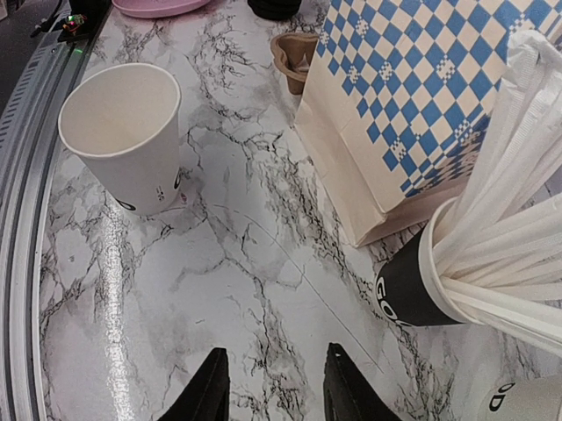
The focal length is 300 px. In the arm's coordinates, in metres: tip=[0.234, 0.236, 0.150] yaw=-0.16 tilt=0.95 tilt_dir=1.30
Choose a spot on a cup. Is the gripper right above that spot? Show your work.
Cup: pixel (118, 118)
Going straight down, the gripper lands at: (247, 358)
Gap right in the image ≈ -0.116 m
Gap up in the image ≈ 0.168 m
Image right, in the arm's axes = (cos(yaw), sin(yaw)) = (cos(-0.16), sin(-0.16)) = (0.987, -0.159)
Image up, in the arm's axes = (-sin(yaw), cos(yaw)) = (0.159, 0.987)
Move = gap right * image right + gap up * image up = -0.116 * (0.987, -0.159) + 0.168 * (0.159, 0.987) = (-0.088, 0.184) m
New position = tip + move = (0.234, 0.236) + (-0.088, 0.184) = (0.146, 0.420) m
Distance to move = sqrt((-0.088)^2 + 0.184^2) = 0.204 m
Lined up (within 0.02 m)? 0.204 >= 0.02, so no
